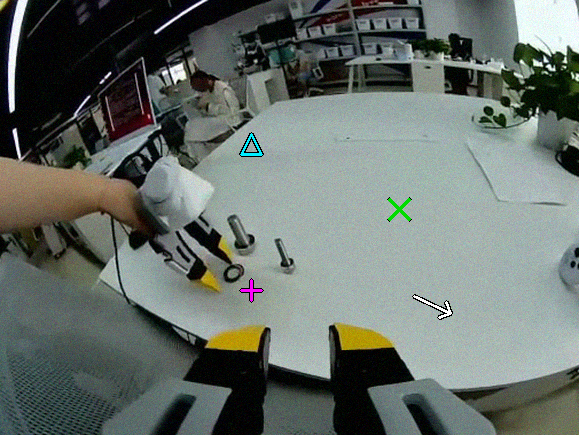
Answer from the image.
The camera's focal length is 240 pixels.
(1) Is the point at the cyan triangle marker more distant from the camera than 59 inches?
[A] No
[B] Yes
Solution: A
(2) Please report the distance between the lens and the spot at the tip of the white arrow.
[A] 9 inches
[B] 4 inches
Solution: A
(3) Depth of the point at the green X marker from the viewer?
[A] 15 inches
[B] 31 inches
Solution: A
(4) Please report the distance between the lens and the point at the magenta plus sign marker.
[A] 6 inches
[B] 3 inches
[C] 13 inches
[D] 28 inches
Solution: C
